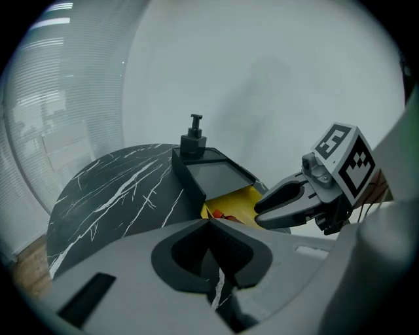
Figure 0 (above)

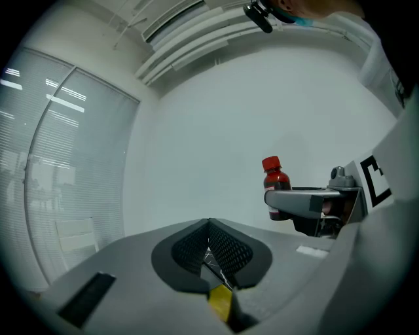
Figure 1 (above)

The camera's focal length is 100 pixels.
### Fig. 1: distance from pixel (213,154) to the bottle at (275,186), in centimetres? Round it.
62 cm

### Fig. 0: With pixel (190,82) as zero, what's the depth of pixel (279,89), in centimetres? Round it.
-20 cm

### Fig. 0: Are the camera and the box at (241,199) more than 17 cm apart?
Yep

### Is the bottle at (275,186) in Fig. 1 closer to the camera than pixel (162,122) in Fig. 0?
Yep

